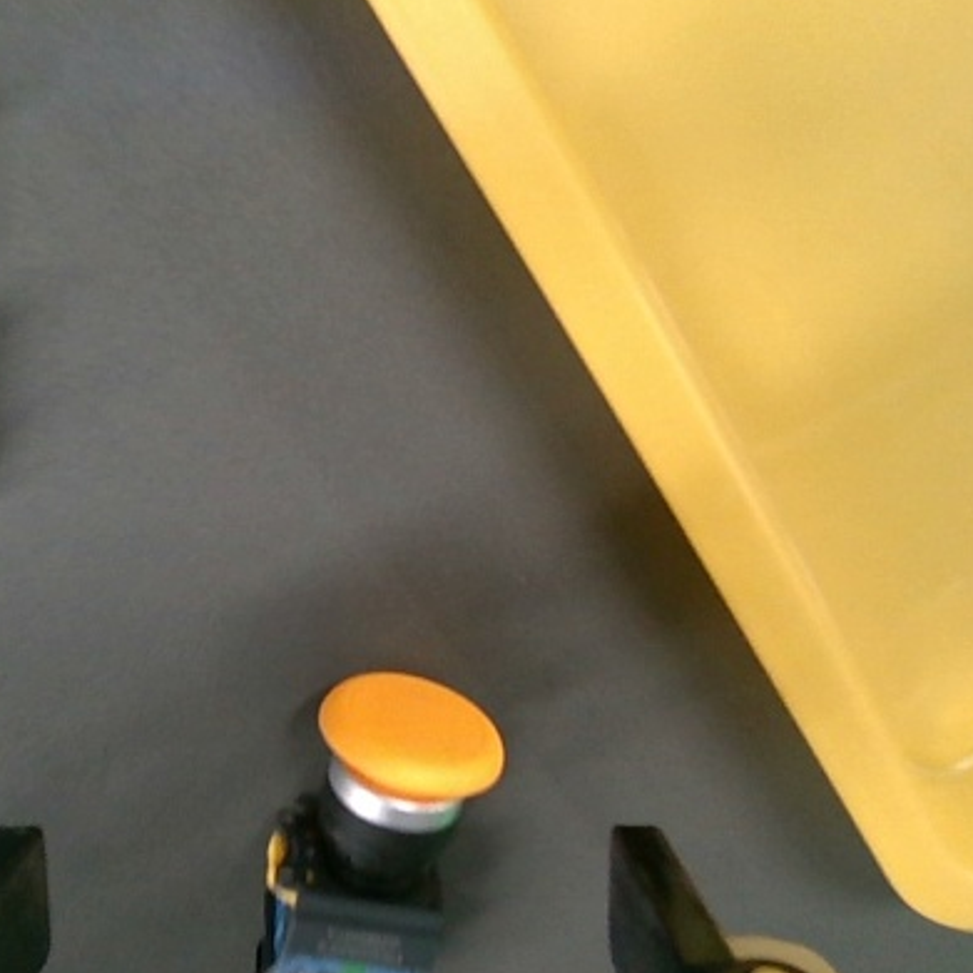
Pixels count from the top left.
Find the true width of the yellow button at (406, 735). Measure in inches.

1.5 in

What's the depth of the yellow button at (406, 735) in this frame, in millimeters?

192 mm

